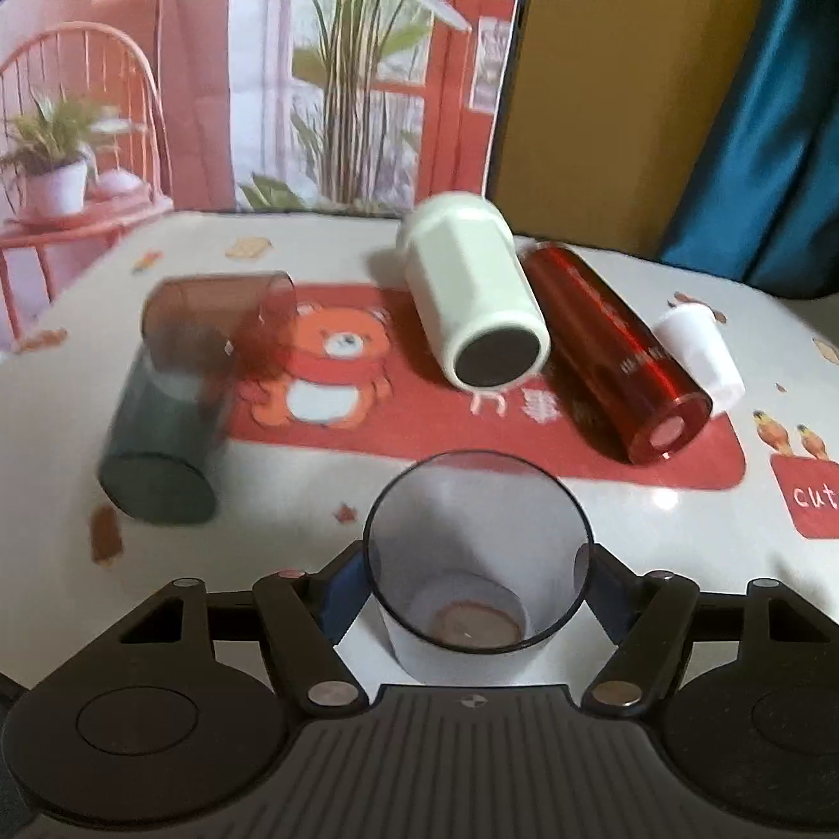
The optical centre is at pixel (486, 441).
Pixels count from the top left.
Operator: position of the small white cup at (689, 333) wrt camera, x right, y down, z forward, units metres?
Robot: 0.154, -0.075, 0.316
Operator: Using the camera axes x right, y down, z forward, what are the x, y, z coordinates of the red bottle in metres?
Robot: 0.104, -0.016, 0.260
Operator: quick one: x, y, z of the white tumbler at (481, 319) from the camera in metres? axes x right, y down, z forward.
Robot: 0.004, -0.067, 0.268
Operator: What translation vector, in metres, points from the camera to the cartoon bear? Axes: x right, y down, z forward.
Robot: -0.099, -0.061, 0.328
